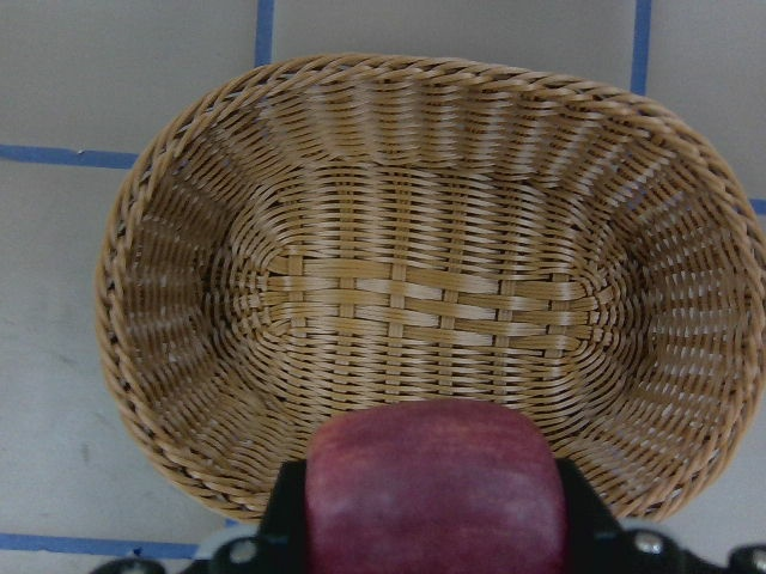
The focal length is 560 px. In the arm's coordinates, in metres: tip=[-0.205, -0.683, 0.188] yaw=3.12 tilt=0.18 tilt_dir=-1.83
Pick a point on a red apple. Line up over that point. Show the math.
Red apple: pixel (433, 502)
Where the gripper would land: (426, 487)
Error right in the picture ≈ -0.001 m
Error up in the picture ≈ 0.004 m
Picture right, in the arm's axes = (cos(yaw), sin(yaw)) = (cos(3.12), sin(3.12)) = (-1.000, 0.022)
Picture up, in the arm's axes = (-sin(yaw), cos(yaw)) = (-0.022, -1.000)
Move = error right × picture right + error up × picture up = -0.001 × (-1.000, 0.022) + 0.004 × (-0.022, -1.000) = (0.001, -0.004) m
New position = tip + move = (-0.205, -0.683) + (0.001, -0.004) = (-0.204, -0.687) m
Length of the move = √(0.001² + (-0.004)²) = 0.004 m
Lined up before the move (within 0.02 m)? 0.004 < 0.02, so yes
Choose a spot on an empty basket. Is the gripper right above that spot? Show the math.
Empty basket: pixel (431, 288)
Where the gripper would land: (426, 487)
Error right in the picture ≈ 0.024 m
Error up in the picture ≈ 0.069 m
Picture right, in the arm's axes = (cos(yaw), sin(yaw)) = (cos(3.12), sin(3.12)) = (-1.000, 0.022)
Picture up, in the arm's axes = (-sin(yaw), cos(yaw)) = (-0.022, -1.000)
Move = error right × picture right + error up × picture up = 0.024 × (-1.000, 0.022) + 0.069 × (-0.022, -1.000) = (-0.026, -0.068) m
New position = tip + move = (-0.205, -0.683) + (-0.026, -0.068) = (-0.231, -0.751) m
Length of the move = √((-0.026)² + (-0.068)²) = 0.073 m
Lined up (within 0.02 m)? 0.073 ≥ 0.02, so no
